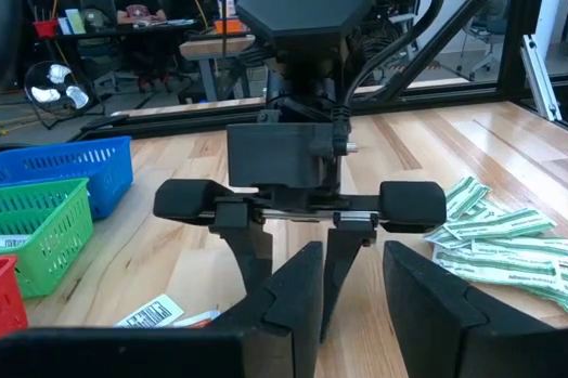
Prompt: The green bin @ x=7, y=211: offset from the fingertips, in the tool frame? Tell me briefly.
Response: The gripper should go 319mm left, 73mm down and 216mm forward.

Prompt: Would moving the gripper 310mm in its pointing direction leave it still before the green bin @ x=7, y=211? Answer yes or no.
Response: No

